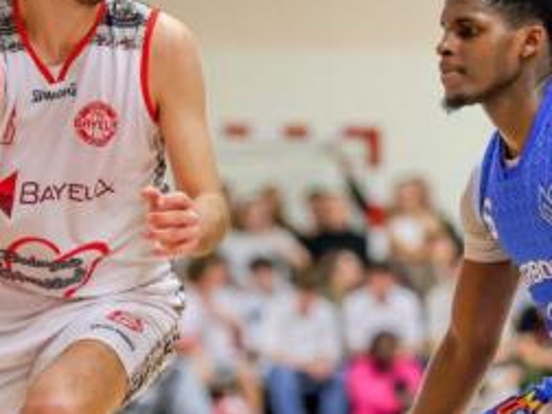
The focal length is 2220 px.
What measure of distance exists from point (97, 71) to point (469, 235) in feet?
3.01

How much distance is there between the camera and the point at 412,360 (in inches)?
629

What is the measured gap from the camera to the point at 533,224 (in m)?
4.69

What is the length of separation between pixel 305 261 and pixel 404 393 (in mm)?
1453

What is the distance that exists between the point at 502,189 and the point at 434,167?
1539 cm

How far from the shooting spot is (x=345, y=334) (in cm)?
1625

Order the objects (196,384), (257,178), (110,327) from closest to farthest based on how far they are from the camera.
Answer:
(110,327) < (196,384) < (257,178)

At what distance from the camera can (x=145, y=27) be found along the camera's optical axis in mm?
5106

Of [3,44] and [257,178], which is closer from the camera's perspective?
[3,44]

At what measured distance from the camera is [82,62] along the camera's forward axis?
502 centimetres

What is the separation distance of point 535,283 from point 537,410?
0.27m

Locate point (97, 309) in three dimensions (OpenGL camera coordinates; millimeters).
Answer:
(-394, -227, -4896)

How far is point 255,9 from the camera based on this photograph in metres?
20.0

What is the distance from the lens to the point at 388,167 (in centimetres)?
2007

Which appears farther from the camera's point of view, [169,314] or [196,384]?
[196,384]

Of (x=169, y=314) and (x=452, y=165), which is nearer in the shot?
(x=169, y=314)

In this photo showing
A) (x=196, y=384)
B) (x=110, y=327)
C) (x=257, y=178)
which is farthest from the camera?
(x=257, y=178)

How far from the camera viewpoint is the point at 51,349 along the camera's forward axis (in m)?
4.83

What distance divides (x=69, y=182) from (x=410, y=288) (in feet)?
38.3

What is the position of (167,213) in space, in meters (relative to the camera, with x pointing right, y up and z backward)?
(-0.22, -0.01, -4.56)

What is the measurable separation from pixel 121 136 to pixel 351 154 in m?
15.0

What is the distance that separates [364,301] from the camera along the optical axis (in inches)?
637

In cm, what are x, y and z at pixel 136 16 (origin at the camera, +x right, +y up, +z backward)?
(-32, 44, -512)
